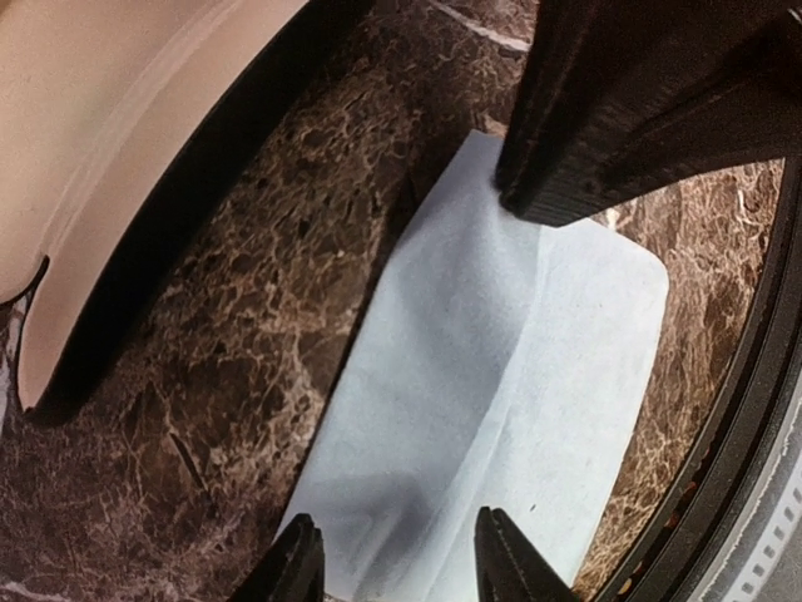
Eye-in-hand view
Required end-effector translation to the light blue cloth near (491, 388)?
To land the fingertips on the light blue cloth near (491, 388), translate the gripper 2.6cm to the right, 1.8cm up and 3.4cm forward.
